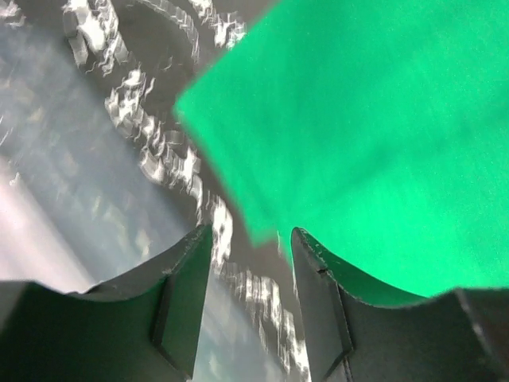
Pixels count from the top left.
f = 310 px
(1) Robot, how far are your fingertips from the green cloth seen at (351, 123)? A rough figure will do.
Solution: 8 cm
